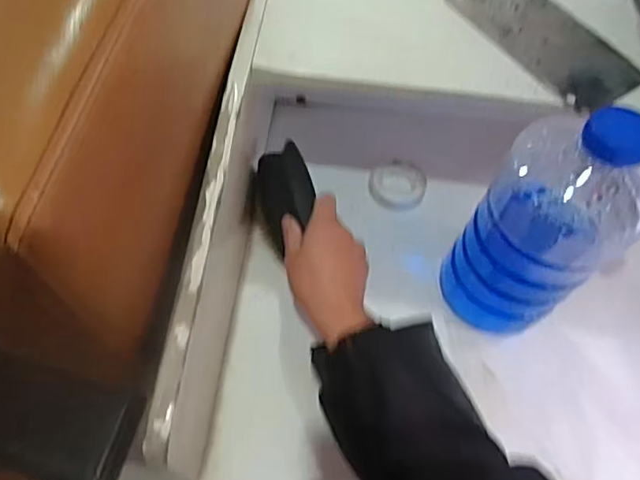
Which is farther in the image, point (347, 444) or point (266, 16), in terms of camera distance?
point (266, 16)

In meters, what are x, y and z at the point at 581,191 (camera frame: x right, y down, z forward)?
(0.167, -0.033, 0.369)

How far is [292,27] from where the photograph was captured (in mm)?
470

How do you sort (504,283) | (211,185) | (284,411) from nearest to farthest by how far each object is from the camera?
(211,185)
(504,283)
(284,411)

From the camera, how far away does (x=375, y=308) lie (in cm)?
56.7

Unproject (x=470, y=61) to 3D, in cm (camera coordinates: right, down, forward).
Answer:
(12.8, -15.5, 46.6)

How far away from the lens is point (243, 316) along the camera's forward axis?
1.780 feet

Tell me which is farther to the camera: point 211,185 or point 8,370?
point 8,370

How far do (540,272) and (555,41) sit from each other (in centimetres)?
20.5

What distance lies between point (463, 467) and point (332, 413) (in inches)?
4.01

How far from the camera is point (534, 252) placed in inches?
16.00

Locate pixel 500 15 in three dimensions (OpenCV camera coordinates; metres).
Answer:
(0.160, -0.202, 0.485)

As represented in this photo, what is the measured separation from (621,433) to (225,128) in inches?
17.02

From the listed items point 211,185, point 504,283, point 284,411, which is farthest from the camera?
point 284,411

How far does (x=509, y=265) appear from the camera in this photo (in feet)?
1.448

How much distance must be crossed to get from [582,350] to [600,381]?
0.029 m

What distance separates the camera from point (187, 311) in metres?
0.358

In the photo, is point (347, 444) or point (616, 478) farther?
point (616, 478)

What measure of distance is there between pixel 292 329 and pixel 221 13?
0.996 feet

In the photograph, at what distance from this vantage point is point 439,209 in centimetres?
61.3

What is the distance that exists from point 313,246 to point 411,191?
0.628ft

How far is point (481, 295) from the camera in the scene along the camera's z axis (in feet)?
1.632

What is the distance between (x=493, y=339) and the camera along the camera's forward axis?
54.5 cm
